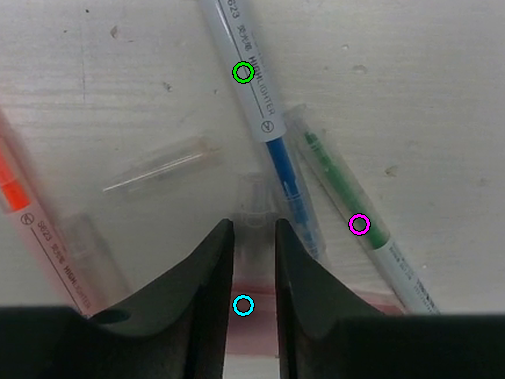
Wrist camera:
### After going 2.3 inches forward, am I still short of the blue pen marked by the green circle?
No.

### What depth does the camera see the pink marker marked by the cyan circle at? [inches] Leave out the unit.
6.2

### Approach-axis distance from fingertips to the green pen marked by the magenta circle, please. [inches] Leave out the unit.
0.3

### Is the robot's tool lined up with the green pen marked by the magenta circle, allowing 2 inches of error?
Yes.

